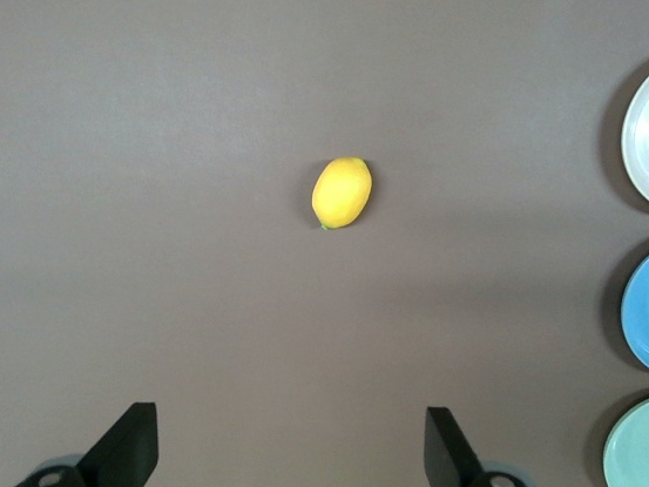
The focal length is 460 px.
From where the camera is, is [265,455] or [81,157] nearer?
[81,157]

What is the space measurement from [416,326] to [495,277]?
12.1 cm

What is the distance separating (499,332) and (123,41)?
60.0cm

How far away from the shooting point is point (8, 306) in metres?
0.62

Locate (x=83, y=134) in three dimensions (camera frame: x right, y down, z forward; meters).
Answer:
(-0.305, -0.138, 0.574)

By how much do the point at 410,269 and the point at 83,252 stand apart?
1.421 ft

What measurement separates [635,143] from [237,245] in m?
0.50

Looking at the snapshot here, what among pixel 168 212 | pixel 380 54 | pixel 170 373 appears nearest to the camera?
pixel 380 54

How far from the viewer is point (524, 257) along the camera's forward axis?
582 mm

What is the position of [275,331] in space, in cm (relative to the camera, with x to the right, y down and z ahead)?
(-6.7, 11.9, 61.2)

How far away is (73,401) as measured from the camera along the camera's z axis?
2.104 feet

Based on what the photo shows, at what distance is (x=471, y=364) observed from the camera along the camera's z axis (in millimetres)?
609

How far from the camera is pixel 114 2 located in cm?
54.6

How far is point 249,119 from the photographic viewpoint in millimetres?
564

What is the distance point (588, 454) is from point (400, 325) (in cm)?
32.7

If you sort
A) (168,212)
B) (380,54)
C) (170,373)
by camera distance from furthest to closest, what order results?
1. (170,373)
2. (168,212)
3. (380,54)

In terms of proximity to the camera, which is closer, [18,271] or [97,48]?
[97,48]

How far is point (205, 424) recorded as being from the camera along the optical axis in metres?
0.64

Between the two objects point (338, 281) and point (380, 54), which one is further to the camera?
point (338, 281)

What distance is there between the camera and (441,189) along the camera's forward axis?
0.57 meters

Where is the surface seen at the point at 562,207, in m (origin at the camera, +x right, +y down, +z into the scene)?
(0.297, -0.045, 0.569)

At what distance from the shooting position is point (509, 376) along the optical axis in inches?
24.02

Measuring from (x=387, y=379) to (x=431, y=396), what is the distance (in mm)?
65
